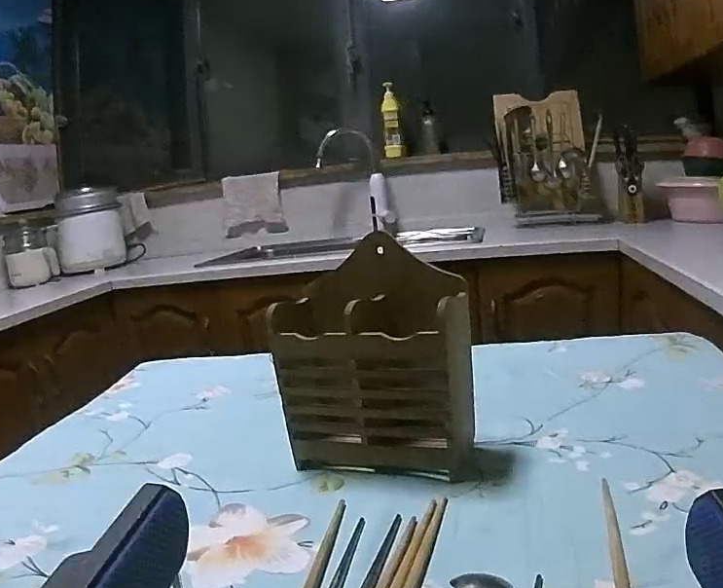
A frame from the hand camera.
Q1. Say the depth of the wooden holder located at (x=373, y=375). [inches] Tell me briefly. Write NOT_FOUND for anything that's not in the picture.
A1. Looks like 17.4 in.

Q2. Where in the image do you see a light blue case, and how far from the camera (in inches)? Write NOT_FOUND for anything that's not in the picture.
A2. NOT_FOUND

